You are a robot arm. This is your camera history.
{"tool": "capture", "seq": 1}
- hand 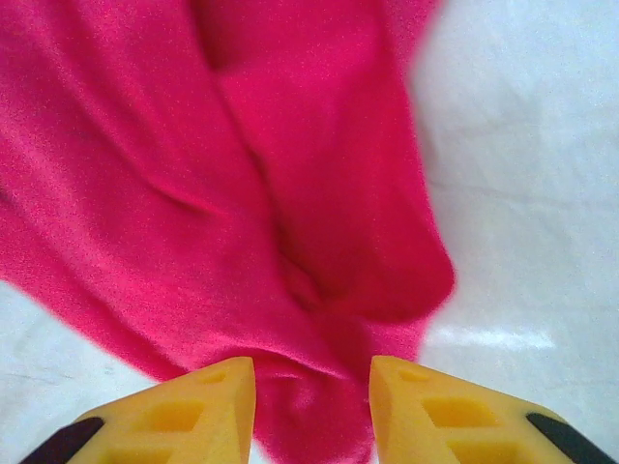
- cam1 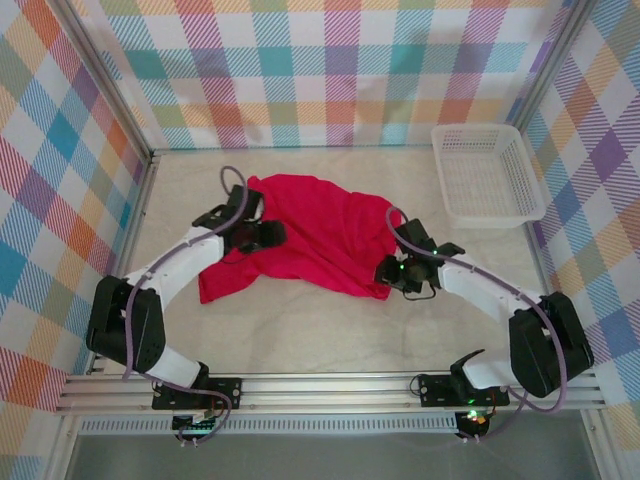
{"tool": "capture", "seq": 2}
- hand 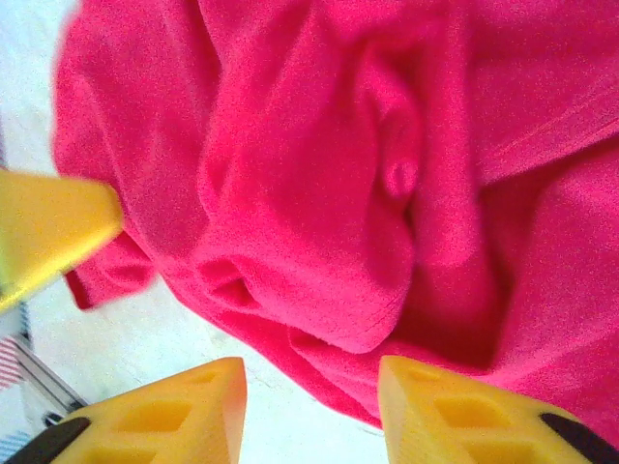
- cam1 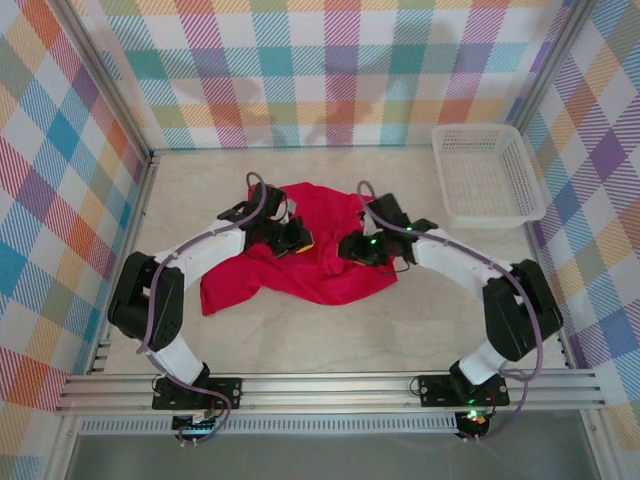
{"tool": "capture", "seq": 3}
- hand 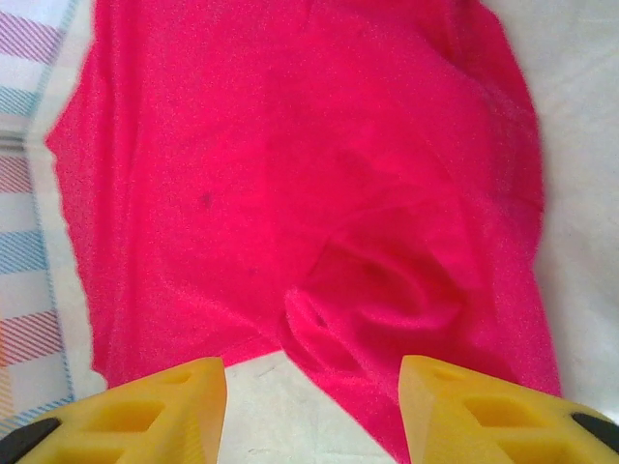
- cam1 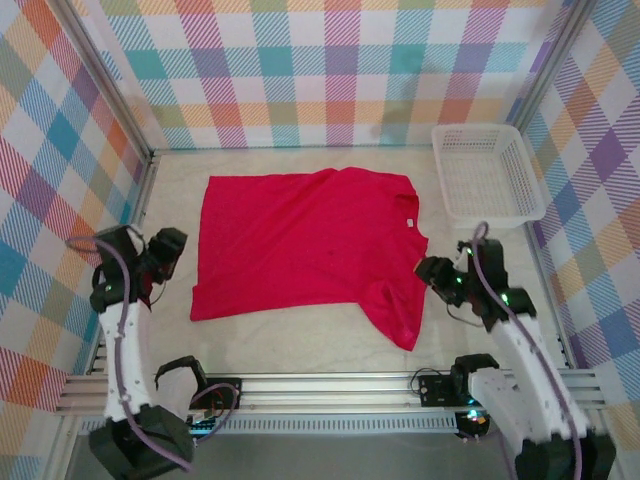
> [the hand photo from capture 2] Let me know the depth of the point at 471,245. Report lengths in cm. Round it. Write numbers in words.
Twelve centimetres
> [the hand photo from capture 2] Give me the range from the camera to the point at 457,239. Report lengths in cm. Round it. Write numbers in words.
Thirteen centimetres
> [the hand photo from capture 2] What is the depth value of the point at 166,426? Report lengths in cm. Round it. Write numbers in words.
Seven centimetres
